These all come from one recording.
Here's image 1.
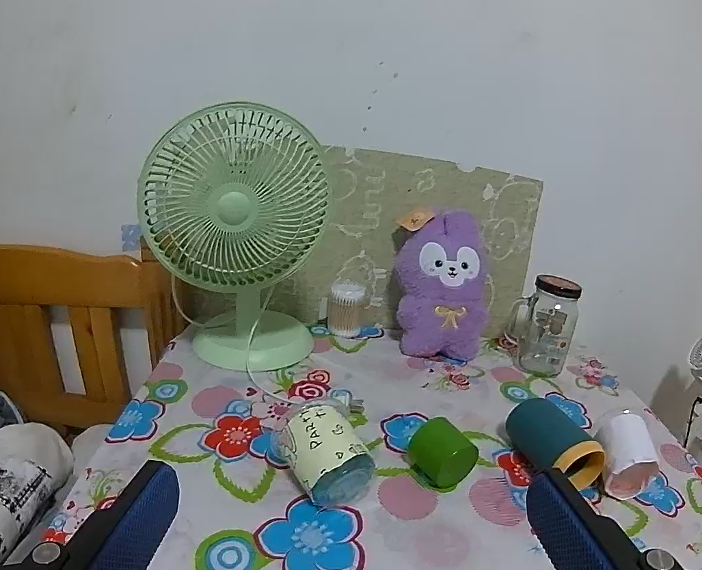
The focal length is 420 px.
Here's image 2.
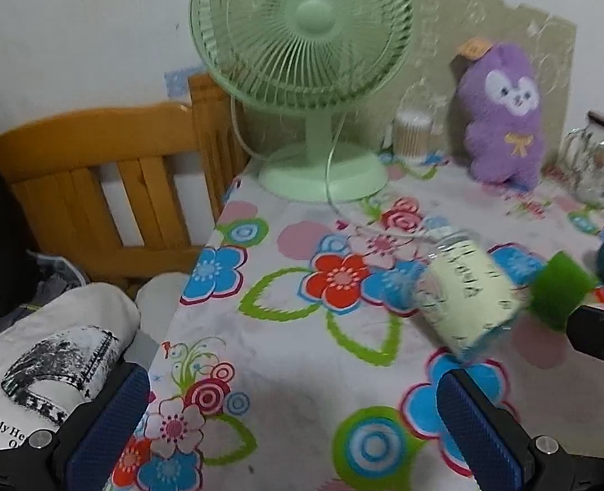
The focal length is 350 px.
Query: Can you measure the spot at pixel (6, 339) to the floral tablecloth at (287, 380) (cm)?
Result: 46.6 centimetres
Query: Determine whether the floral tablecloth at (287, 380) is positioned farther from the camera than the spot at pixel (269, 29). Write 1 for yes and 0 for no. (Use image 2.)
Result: 0
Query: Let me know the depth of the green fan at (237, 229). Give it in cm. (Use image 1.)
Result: 42.6 centimetres
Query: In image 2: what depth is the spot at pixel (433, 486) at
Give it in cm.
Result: 15.2 centimetres
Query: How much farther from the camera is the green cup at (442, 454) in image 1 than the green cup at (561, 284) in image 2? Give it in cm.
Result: 11.2 centimetres
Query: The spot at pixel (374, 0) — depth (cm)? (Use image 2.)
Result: 25.5 centimetres
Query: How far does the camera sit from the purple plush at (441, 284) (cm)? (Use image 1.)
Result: 58.5 centimetres
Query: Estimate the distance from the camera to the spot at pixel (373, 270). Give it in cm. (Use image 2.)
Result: 30.6 centimetres
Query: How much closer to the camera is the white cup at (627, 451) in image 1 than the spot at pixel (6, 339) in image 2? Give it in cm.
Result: 5.1 centimetres
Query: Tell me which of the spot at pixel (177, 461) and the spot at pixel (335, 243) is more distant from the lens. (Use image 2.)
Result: the spot at pixel (335, 243)
